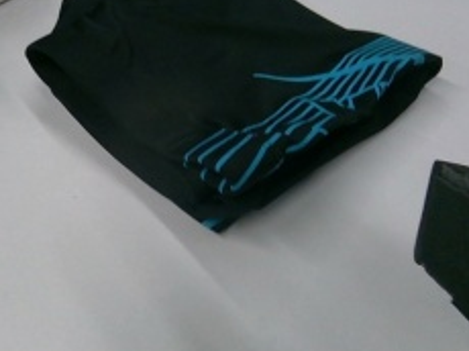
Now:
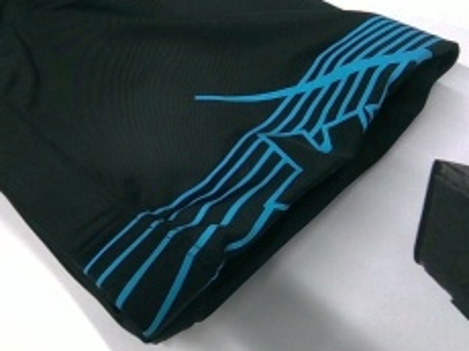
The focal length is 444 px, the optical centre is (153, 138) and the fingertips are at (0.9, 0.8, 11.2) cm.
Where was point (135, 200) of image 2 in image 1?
[216, 125]
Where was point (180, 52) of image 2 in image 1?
[242, 45]
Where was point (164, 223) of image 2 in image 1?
[241, 133]
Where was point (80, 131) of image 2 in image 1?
[166, 87]
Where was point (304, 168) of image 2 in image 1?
[337, 114]
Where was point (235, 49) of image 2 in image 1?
[284, 47]
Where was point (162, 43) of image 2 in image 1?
[228, 38]
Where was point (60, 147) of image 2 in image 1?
[151, 95]
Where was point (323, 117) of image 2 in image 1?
[348, 90]
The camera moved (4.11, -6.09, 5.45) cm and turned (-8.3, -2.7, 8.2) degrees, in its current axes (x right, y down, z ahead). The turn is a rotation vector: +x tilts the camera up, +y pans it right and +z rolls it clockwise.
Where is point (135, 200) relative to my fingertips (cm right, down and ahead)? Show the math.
Same point in image 1: (216, 125)
Lens distortion: small
Corrected for the turn = (216, 125) rotated by (8.3, 2.7, -8.2) degrees = (231, 49)
Parallax in y = 49 − 200 = -151 px
Pixels from centre = 49 − 138 = -89 px
Depth = (focal length × move down − pixels from centre × move ahead) / parallax = (444 × (-6.09) − (-89) × 5.45) / (-151) = (-2703.96 − (-485.05)) / (-151) = -2218.91 / (-151) = 14.7 cm
Right of the camera = (x − centre x) × depth / focal length = (135 − 153) × 14.7 / 444 = -0.6 cm
Down from the camera = (y − centre y) × depth / focal length = (200 − 138) × 14.7 / 444 = 2.1 cm
Offset = (right, down, depth) − fingertips = (-0.6, 2.1, 14.7) − (0.9, 0.8, 11.2) = (-1.5, 1.3, 3.5) cm
Between the fingers? no
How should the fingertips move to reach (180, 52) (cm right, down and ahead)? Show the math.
Same point in image 1: (242, 45)
Lens distortion: small
Corrected for the turn = (242, 45) rotated by (8.3, 2.7, -8.2) degrees = (249, -40)
Parallax in y = -40 − 52 = -92 px
Pixels from centre = -40 − 138 = -178 px
Depth = (focal length × move down − pixels from centre × move ahead) / parallax = (444 × (-6.09) − (-178) × 5.45) / (-92) = (-2703.96 − (-970.1)) / (-92) = -1733.86 / (-92) = 18.8 cm
Right of the camera = (x − centre x) × depth / focal length = (180 − 153) × 18.8 / 444 = 1.1 cm
Down from the camera = (y − centre y) × depth / focal length = (52 − 138) × 18.8 / 444 = -3.6 cm
Offset = (right, down, depth) − fingertips = (1.1, -3.6, 18.8) − (0.9, 0.8, 11.2) = (0.2, -4.4, 7.6) cm
Between the fingers? no
